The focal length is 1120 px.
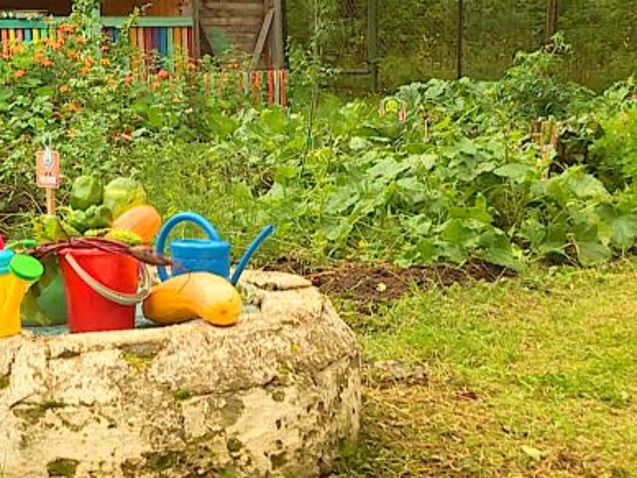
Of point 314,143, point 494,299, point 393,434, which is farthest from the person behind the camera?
point 314,143

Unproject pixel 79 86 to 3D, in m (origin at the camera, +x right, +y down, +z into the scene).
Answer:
(-1.57, -1.00, 7.34)

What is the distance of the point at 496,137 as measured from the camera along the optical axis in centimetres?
644

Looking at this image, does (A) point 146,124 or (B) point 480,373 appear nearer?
(B) point 480,373

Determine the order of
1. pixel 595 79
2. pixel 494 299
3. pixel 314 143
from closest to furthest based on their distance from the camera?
pixel 494 299 < pixel 314 143 < pixel 595 79

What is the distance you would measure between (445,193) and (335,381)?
292cm

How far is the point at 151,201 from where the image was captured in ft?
19.3

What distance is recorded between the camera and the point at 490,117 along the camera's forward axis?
770 centimetres

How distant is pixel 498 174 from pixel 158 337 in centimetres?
338

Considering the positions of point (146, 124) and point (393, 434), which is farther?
point (146, 124)

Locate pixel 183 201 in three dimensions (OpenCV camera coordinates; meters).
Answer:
(-0.69, -0.19, 5.73)

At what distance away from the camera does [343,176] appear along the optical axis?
6405 millimetres

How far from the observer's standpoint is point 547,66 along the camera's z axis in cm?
861

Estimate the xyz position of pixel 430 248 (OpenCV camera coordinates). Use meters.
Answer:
(0.55, 0.05, 5.43)

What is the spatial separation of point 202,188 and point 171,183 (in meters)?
0.17

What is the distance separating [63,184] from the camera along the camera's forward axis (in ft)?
20.1

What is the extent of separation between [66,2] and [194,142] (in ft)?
26.9

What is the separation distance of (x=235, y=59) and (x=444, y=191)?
5.19 metres

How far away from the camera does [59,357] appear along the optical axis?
9.15 feet

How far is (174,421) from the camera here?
2759mm

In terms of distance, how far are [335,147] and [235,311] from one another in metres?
4.10

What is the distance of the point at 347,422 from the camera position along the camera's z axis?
3.14 metres

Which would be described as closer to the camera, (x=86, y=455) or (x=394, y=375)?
(x=86, y=455)
